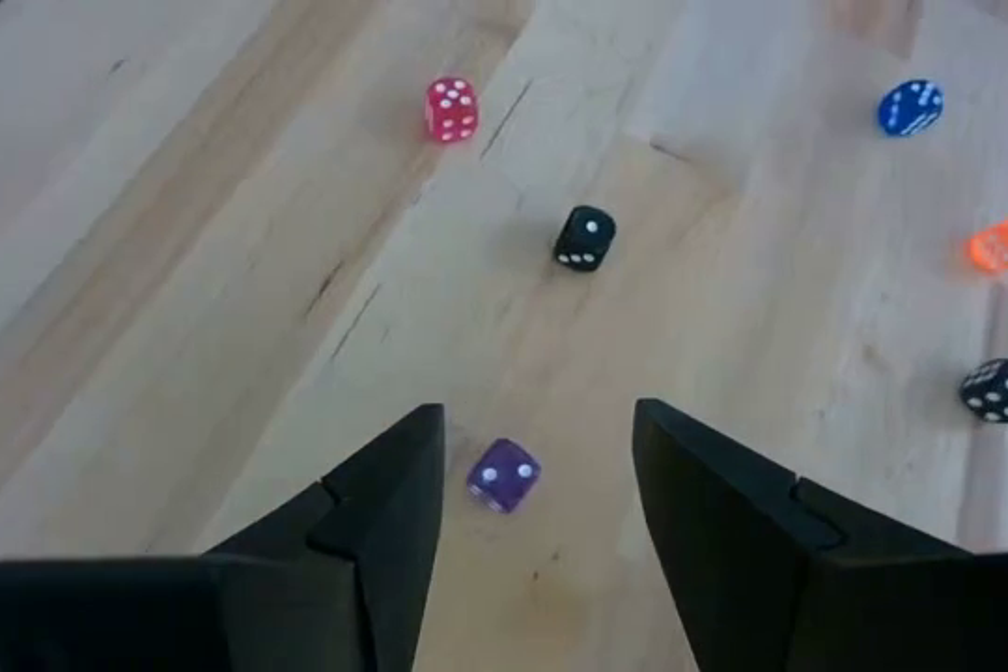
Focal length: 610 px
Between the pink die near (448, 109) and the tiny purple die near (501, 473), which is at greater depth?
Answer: the pink die
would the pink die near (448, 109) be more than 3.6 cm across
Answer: no
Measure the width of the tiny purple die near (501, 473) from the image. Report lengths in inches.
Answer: 0.5 in
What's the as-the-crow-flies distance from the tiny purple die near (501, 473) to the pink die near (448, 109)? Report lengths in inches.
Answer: 4.1 in
